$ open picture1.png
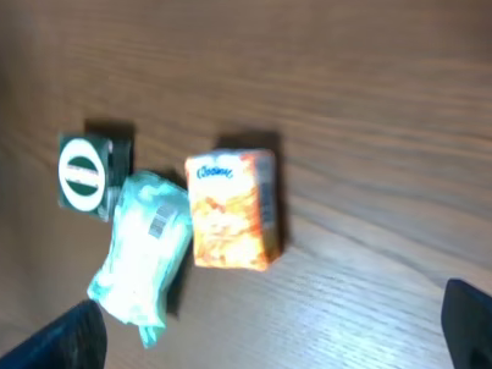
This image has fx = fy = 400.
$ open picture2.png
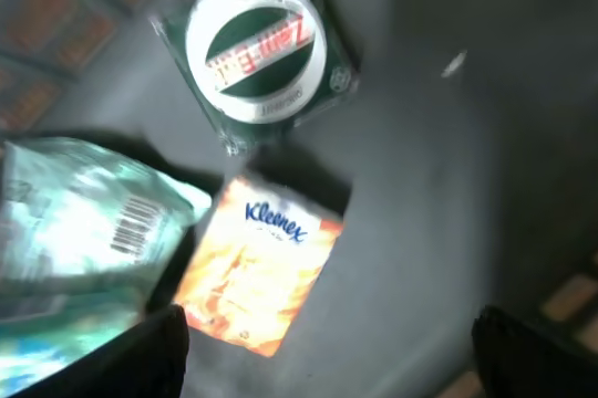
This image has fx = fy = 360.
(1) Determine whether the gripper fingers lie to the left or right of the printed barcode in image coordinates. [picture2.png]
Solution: right
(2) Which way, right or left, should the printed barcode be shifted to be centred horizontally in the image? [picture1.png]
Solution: right
